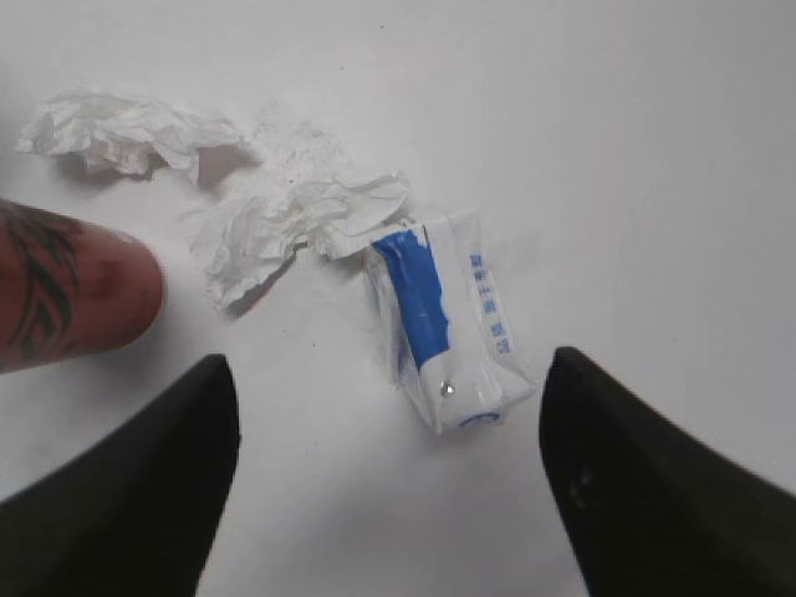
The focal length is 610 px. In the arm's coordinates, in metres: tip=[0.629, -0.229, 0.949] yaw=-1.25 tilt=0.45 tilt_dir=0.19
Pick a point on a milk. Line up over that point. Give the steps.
Milk: at (442, 323)
Spot straight below the gripper: (365, 337)
Gap right in the picture ≈ 0.021 m
Gap up in the picture ≈ 0.011 m
Picture right, in the arm's axes = (cos(yaw), sin(yaw)) = (cos(-1.25), sin(-1.25)) = (0.315, -0.949)
Picture up, in the arm's axes = (-sin(yaw), cos(yaw)) = (0.949, 0.315)
Move = gap right × picture right + gap up × picture up = 0.021 × (0.315, -0.949) + 0.011 × (0.949, 0.315) = (0.017, -0.016) m
Goal = tip + move = (0.629, -0.229) + (0.017, -0.016) = (0.646, -0.245) m
Length of the move = √(0.017² + (-0.016)²) = 0.023 m
Lined up already (within 0.02 m)? 0.023 ≥ 0.02, so no
